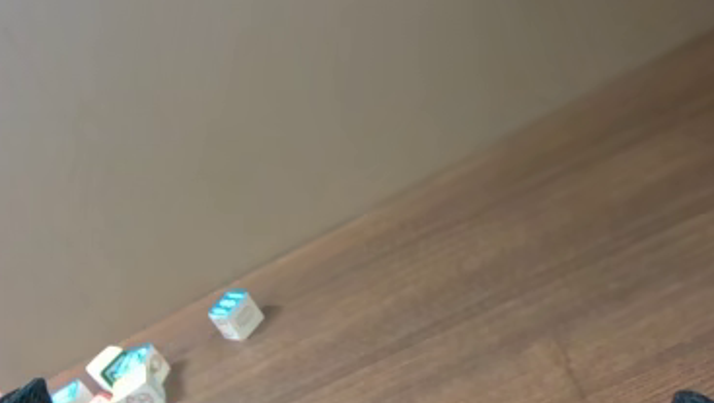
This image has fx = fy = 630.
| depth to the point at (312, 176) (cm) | 63 |
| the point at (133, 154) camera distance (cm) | 60 |
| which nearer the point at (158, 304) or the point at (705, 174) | point at (705, 174) |
